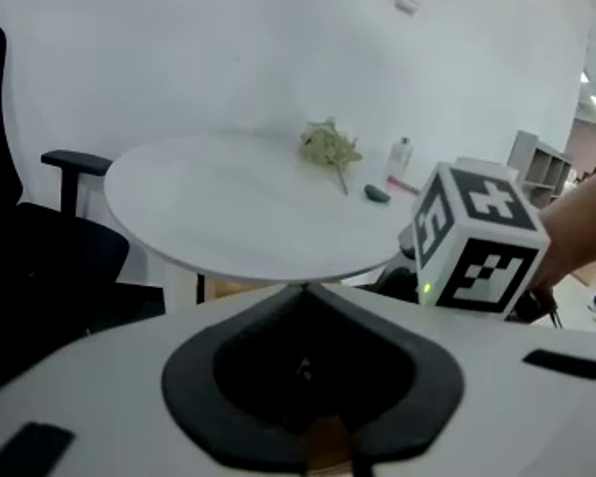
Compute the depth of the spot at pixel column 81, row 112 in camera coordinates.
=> 55.5 cm
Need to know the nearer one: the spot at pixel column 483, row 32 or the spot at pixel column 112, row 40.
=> The spot at pixel column 112, row 40
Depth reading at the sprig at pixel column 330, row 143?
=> 61.1 cm
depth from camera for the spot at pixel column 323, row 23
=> 59.0 cm
